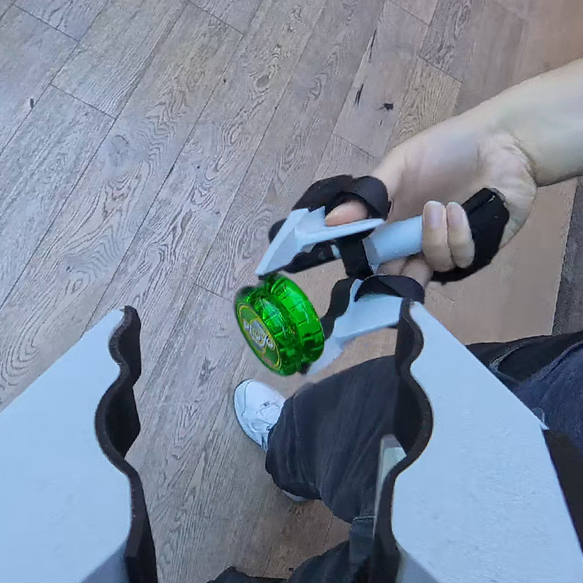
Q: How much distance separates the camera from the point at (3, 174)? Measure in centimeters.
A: Maybe 118 cm.
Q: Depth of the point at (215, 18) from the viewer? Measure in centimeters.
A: It's roughly 157 cm from the lens.
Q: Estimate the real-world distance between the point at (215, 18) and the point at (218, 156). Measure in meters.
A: Straight line: 0.43 m.
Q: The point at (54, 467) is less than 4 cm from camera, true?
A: nope
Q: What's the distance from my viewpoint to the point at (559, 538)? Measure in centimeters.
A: About 7 cm from the camera.
